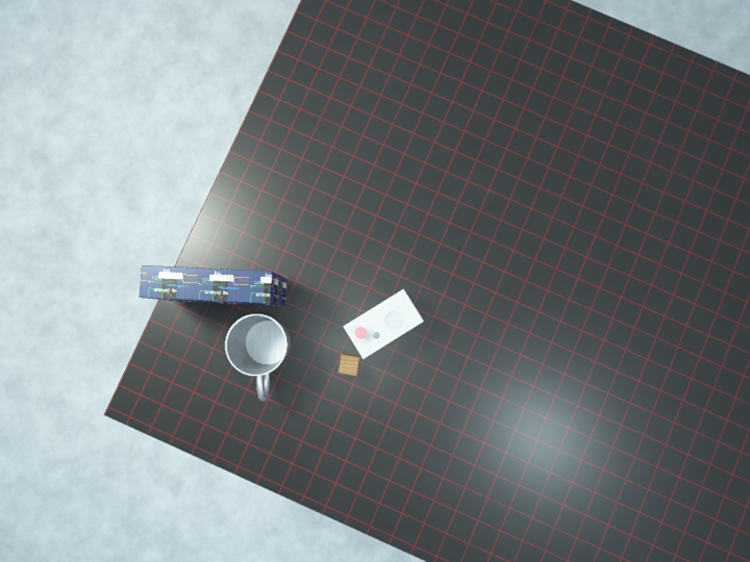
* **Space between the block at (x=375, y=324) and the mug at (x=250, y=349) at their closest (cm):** 7.7
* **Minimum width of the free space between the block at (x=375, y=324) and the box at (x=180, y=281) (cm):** 9.3
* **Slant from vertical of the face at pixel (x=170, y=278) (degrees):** 90
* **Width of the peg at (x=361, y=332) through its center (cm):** 1.7
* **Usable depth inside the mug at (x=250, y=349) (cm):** 7.3
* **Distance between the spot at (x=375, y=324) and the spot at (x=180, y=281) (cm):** 26.0
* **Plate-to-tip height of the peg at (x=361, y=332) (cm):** 0.9
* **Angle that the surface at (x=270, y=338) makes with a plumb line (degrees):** 90
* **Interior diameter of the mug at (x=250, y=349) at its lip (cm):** 7.8
